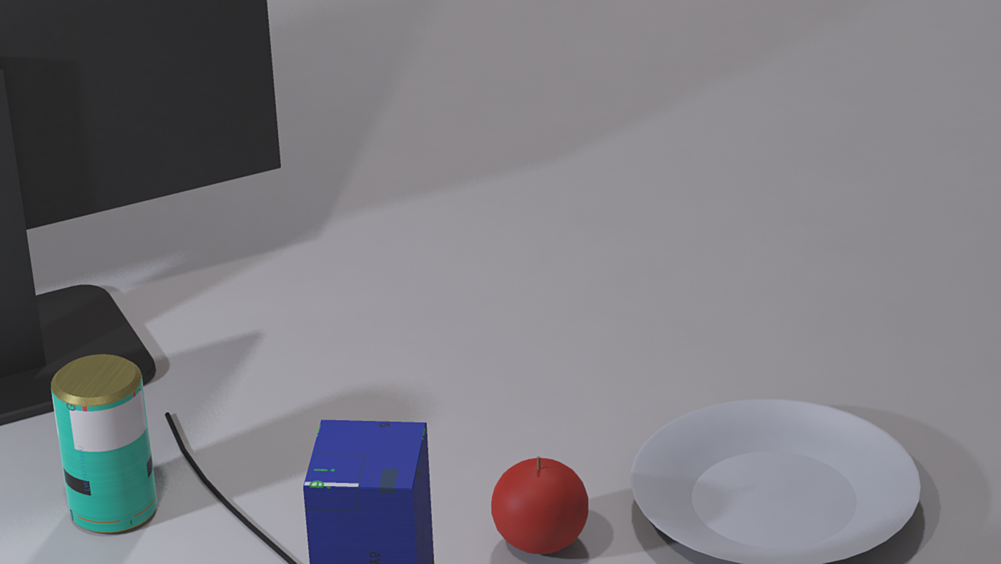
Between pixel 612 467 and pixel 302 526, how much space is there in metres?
0.243

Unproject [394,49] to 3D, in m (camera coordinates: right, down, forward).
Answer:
(-0.109, -0.239, 2.561)

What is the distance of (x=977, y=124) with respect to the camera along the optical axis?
2.381 metres

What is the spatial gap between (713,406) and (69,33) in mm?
581

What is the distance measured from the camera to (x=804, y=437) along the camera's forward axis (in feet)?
6.310

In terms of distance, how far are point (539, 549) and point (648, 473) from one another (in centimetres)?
12.3

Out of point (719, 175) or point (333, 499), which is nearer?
point (333, 499)

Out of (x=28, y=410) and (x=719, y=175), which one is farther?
(x=719, y=175)

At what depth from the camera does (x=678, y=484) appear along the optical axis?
1.878 meters

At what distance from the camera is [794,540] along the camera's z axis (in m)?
1.821

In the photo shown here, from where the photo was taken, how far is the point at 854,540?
1.803 m

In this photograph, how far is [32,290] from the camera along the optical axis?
200.5cm

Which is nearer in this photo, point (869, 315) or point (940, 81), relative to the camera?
point (869, 315)

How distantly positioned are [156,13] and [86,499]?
1.300 ft

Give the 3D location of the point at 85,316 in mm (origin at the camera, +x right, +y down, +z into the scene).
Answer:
(-352, 29, 2108)

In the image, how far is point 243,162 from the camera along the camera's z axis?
2068mm

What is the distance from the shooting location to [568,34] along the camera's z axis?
8.463 feet
